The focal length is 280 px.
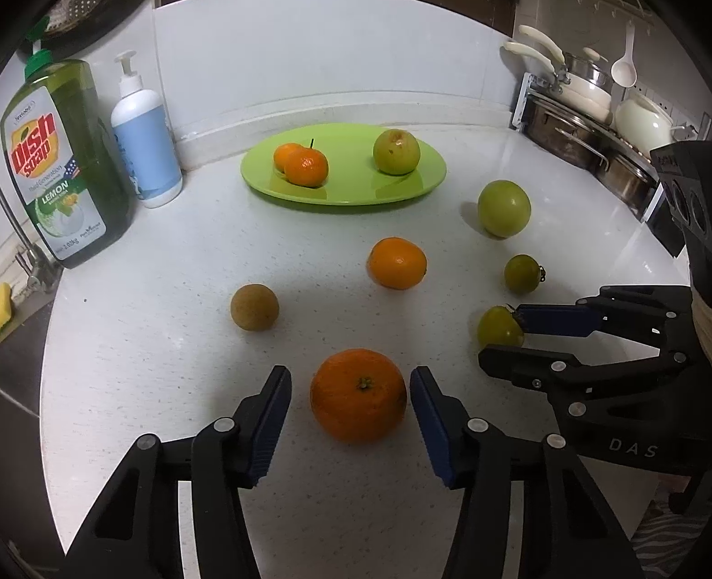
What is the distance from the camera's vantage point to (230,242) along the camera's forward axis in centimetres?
20.4

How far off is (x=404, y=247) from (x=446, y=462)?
12.4 cm

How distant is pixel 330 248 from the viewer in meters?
0.201

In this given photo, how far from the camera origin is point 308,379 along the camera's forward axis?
0.137 m

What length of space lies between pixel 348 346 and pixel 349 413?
5.5 centimetres

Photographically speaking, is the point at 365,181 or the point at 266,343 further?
the point at 365,181

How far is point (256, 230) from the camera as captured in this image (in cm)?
21.4

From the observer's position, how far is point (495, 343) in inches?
5.31

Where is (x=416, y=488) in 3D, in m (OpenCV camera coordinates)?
(0.028, 0.091, 0.102)

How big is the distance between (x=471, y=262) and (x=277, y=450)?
182 millimetres

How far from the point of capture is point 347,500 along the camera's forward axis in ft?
0.323

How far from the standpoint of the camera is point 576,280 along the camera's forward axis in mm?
197

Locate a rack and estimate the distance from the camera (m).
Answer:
[522,101], 0.463 m

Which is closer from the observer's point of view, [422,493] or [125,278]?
[422,493]

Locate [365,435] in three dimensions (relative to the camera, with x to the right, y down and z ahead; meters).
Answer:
(0.004, 0.057, 0.099)

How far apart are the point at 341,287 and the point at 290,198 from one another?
89mm

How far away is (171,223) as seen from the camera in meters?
0.223

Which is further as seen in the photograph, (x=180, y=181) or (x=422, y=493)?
(x=180, y=181)
